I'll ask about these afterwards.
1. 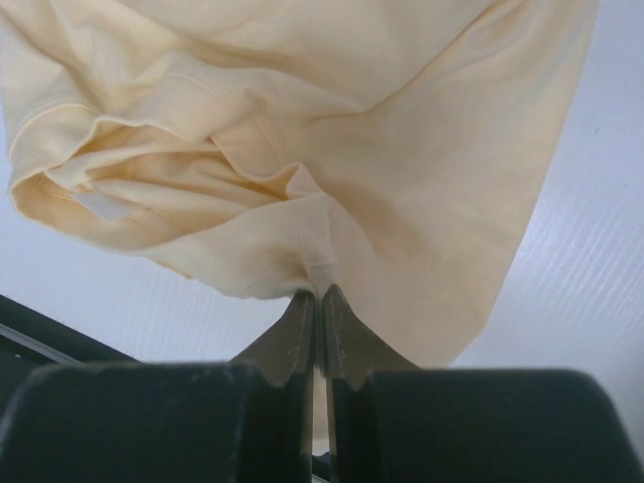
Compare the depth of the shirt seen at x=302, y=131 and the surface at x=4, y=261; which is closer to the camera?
the shirt seen at x=302, y=131
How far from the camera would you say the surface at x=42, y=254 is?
~24.7 cm
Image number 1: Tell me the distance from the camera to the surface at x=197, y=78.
~18.0 cm
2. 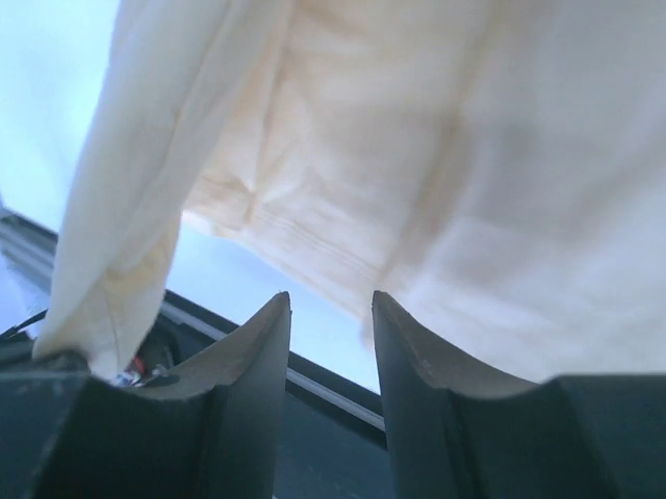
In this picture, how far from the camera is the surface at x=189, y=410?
~6.0 cm
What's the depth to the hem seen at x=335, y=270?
~20.7 cm
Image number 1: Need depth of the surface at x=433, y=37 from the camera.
~17.2 cm
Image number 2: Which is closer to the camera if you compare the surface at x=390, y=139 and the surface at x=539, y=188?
the surface at x=539, y=188
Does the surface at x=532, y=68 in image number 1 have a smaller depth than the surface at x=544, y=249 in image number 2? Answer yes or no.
no
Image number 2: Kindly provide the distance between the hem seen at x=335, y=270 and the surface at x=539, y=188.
~10.2 cm
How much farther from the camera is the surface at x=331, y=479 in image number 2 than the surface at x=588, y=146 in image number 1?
8.7 cm
